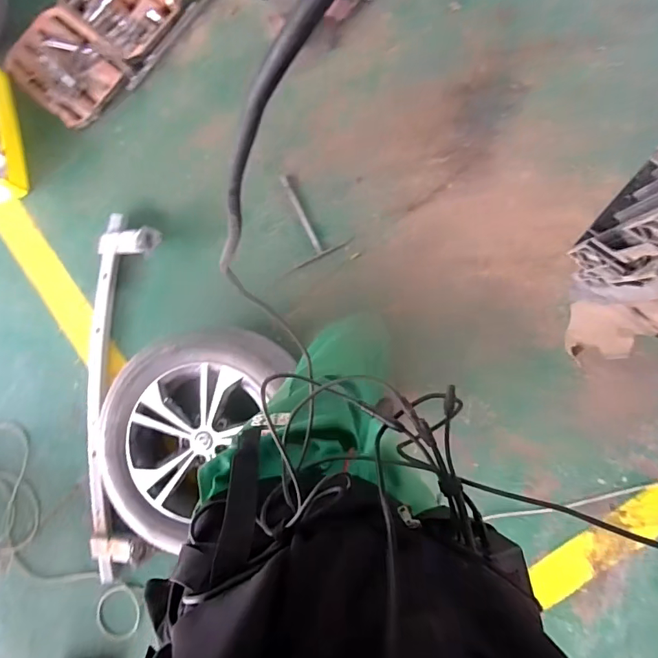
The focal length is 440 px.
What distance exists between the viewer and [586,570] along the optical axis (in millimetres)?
1307

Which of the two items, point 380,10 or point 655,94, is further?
point 380,10

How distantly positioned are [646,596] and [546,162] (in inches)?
50.12

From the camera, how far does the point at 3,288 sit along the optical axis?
1380 millimetres

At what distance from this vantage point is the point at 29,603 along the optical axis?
52.19 inches

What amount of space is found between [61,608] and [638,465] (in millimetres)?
1750

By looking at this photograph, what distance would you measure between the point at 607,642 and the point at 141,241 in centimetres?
177.3

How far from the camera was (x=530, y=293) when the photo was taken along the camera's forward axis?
52.90 inches

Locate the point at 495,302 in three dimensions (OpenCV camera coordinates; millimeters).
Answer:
(506, -84, 1362)

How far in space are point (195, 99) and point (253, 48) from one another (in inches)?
9.83

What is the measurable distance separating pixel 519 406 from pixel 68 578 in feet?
4.798

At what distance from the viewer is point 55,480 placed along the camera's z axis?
134.7cm

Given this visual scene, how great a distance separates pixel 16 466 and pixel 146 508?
53.0 cm

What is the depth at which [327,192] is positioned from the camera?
1372 millimetres

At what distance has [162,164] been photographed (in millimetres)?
1411

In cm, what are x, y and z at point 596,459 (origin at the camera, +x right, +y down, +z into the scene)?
(77.2, 37.4, 133.1)

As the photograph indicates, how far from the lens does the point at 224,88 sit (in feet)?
4.685

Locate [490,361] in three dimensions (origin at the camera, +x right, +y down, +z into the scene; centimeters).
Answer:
(48.1, 9.6, 135.1)

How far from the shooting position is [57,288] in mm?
1402
